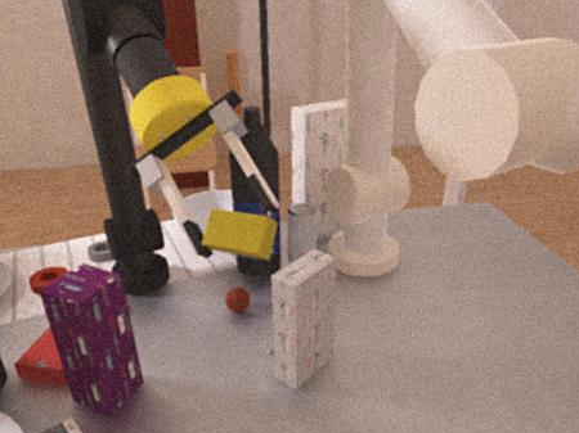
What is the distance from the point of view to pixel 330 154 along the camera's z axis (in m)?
1.009

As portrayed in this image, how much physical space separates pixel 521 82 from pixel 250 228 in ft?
0.800

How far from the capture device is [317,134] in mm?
975

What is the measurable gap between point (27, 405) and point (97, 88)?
18.69 inches

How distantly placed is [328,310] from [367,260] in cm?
26.1

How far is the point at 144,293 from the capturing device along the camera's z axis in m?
0.907

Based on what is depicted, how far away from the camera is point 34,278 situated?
927mm

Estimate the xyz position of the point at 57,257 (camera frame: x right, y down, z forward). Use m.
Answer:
(-0.474, 0.085, 1.029)

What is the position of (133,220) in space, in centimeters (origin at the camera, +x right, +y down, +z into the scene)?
(-26.9, 0.8, 86.9)

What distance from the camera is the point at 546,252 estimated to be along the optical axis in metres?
1.029

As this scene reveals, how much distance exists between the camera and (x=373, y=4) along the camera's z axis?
2.575 ft

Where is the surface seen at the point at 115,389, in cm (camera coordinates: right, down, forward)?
(-23.2, 23.2, 65.9)

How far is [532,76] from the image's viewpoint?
388 millimetres

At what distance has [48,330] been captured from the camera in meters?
0.777

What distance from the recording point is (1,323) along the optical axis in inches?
33.04
